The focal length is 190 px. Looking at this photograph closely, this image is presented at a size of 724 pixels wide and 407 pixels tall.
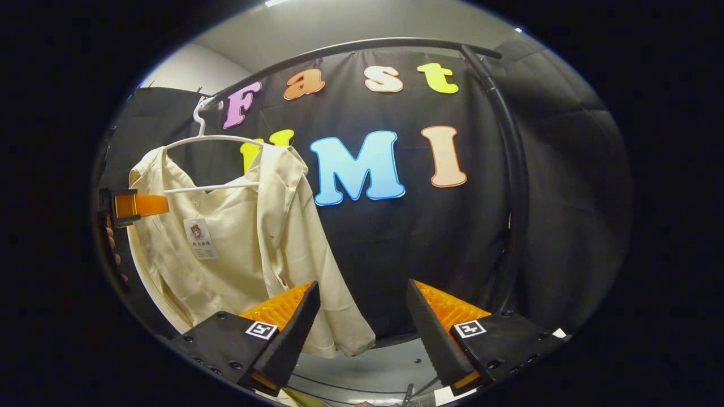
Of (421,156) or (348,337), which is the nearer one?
(348,337)

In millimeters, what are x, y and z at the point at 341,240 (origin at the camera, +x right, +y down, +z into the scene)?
(-89, 155, 748)

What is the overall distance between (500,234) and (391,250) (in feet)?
1.81

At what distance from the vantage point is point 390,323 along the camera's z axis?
845 mm

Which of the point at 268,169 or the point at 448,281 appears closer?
the point at 268,169

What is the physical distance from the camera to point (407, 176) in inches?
28.03

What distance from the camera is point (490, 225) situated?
686 mm

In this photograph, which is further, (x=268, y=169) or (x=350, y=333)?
(x=350, y=333)

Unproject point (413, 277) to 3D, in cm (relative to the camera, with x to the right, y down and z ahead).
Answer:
(24.1, 37.6, 78.0)

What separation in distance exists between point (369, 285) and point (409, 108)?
0.94 m

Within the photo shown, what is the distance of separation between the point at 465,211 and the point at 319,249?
0.68 metres

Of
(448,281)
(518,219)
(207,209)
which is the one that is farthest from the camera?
(448,281)

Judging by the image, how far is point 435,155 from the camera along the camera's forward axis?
0.69m

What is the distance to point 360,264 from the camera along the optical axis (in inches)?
30.06

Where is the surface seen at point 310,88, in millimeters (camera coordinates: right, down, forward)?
(-261, -677, 688)

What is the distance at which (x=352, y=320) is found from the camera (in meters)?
0.35

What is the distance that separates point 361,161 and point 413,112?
357 mm

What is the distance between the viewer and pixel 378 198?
0.72 meters

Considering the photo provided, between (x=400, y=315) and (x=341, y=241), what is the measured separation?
0.60 meters

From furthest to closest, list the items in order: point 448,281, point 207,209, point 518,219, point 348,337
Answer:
1. point 448,281
2. point 518,219
3. point 348,337
4. point 207,209

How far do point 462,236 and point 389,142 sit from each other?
0.57 meters

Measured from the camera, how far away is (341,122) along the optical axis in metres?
0.70

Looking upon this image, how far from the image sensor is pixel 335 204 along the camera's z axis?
730 mm
